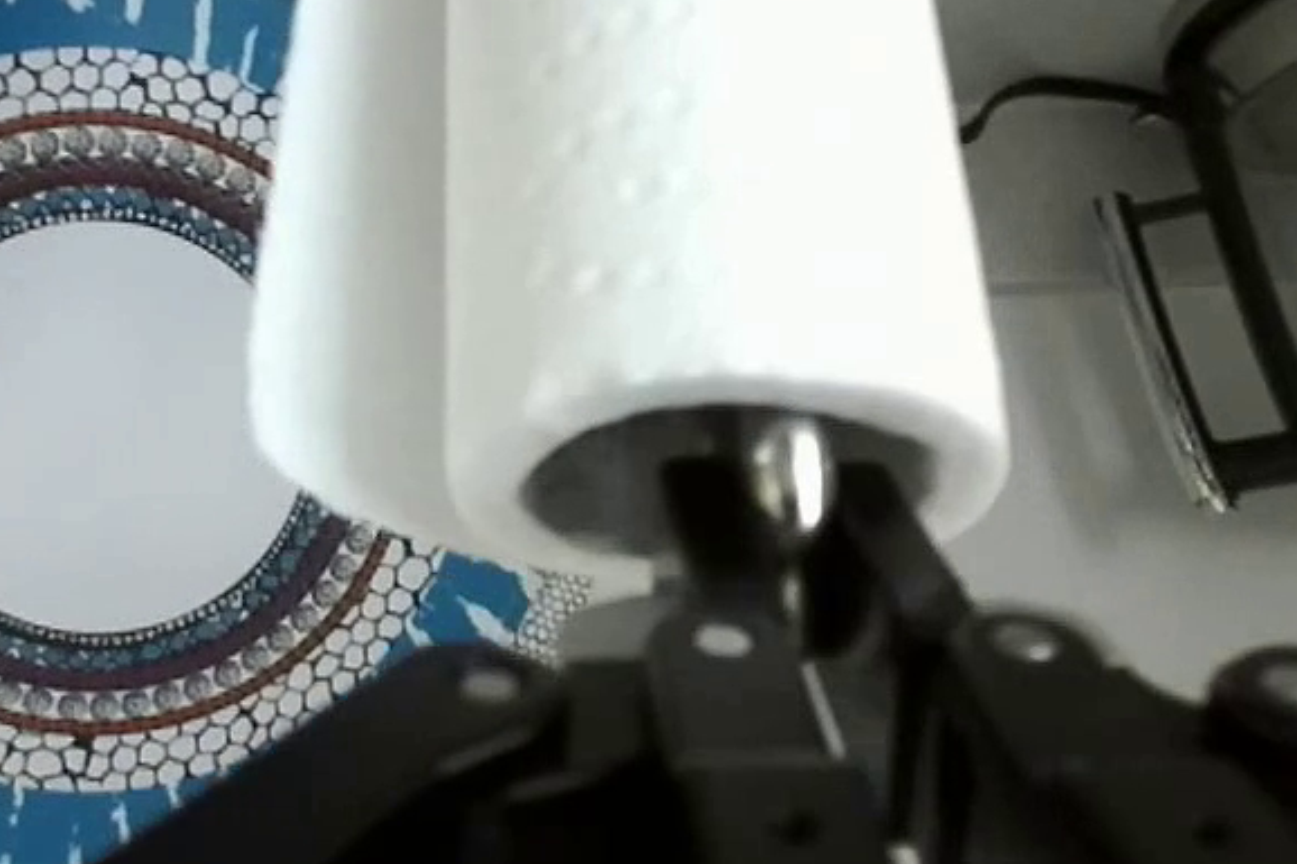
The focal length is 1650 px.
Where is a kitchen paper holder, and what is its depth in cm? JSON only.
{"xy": [692, 63], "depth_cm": 15.5}
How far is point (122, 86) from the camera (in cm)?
65.4
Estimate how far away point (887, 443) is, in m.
0.15
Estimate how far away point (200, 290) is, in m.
0.67
